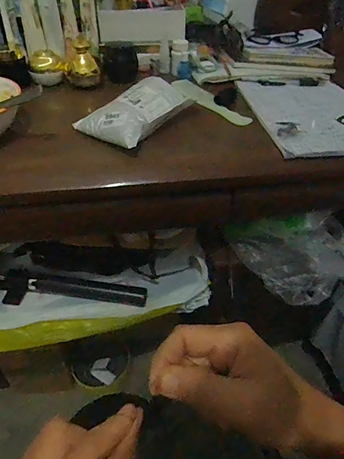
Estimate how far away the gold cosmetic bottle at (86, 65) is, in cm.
68.6
